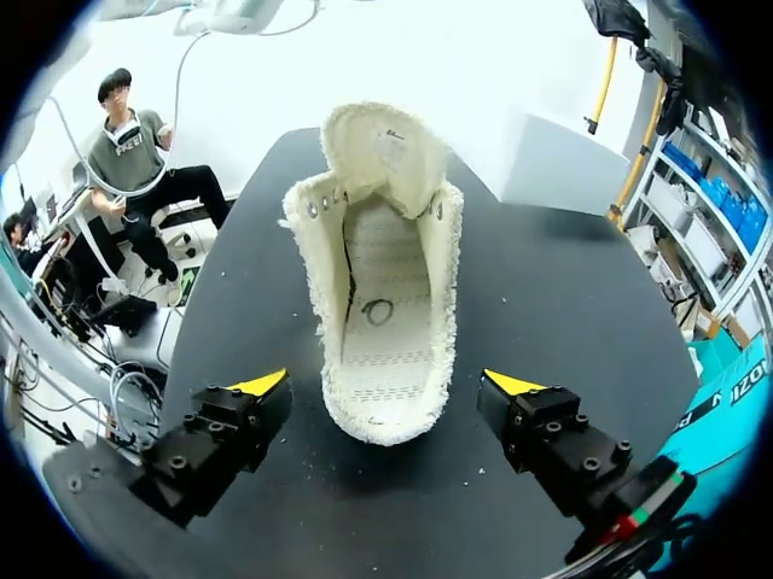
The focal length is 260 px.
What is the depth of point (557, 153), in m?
0.261
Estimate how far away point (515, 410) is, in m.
0.071
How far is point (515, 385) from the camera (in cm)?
8.5
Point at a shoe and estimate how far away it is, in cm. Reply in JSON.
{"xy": [381, 327], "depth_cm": 18.2}
